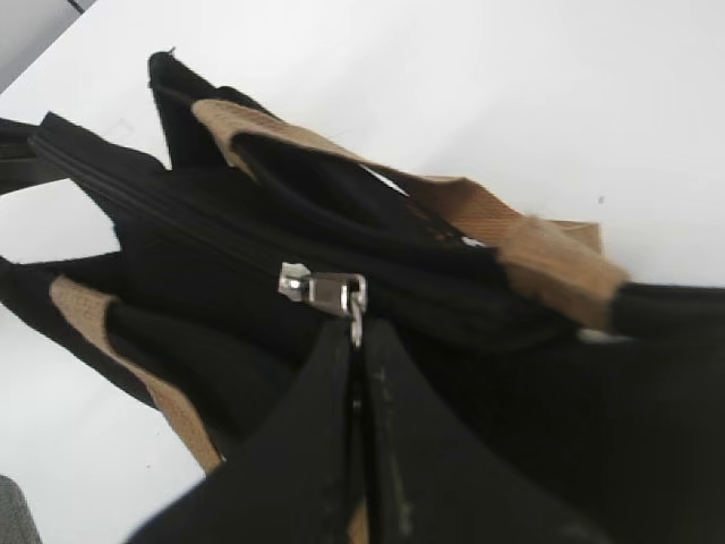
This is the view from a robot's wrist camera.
Next, the distance between pixel (374,61) and pixel (65,104). Give it in cm. Leave out the unit.
Answer: 32
Which object, pixel (374,61) or pixel (65,104), has more distance to the camera?
Answer: pixel (65,104)
Is pixel (638,248) nearer to the camera than pixel (451,513), or the other way round?
Answer: pixel (451,513)
What's the depth to pixel (320,44) (cm)? Leave out the unit.
Answer: 42
In this picture, how far from the camera is pixel (596,32) (cm)? Leave out the unit.
Answer: 32
